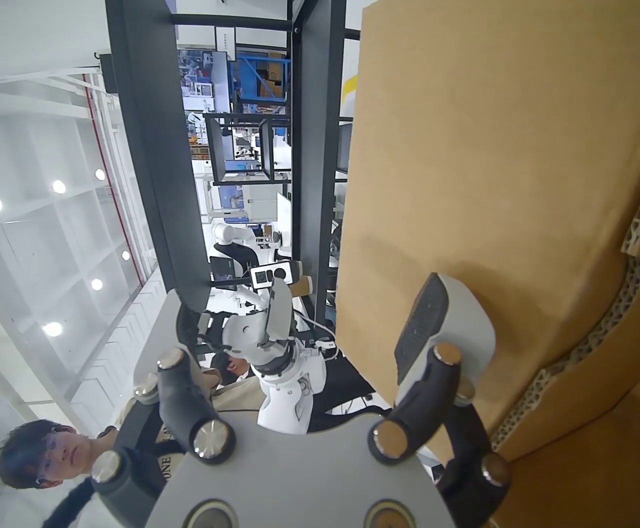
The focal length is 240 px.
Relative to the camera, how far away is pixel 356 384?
818mm

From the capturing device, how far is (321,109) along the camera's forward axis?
46.9 cm

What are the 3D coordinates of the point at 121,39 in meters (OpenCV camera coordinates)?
(-0.296, -0.355, 0.343)

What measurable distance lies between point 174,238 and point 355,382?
707 mm

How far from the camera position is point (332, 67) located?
40.0cm

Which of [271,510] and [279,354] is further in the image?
[279,354]

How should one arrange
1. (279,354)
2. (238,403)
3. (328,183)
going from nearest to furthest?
1. (279,354)
2. (328,183)
3. (238,403)

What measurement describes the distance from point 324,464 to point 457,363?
0.04 meters

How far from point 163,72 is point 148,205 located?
318 millimetres

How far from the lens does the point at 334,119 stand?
1.430 feet

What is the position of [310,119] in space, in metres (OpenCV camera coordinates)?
(-0.003, -0.351, 0.576)

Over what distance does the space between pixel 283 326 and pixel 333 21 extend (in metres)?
0.48

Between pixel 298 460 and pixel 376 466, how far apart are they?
1.9 cm

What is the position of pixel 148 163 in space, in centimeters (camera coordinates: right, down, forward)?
(-29.4, -18.4, 42.9)

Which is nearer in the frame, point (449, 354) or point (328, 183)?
point (449, 354)

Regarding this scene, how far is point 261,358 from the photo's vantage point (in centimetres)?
29.6

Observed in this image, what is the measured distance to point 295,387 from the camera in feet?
1.17

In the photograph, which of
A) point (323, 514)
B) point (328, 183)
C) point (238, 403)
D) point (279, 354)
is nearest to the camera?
point (323, 514)

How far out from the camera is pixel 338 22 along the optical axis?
369mm

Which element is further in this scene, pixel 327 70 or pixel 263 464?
pixel 327 70

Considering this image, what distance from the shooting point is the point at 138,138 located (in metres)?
0.41

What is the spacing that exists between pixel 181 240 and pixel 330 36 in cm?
51.0

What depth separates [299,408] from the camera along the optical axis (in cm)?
36.9
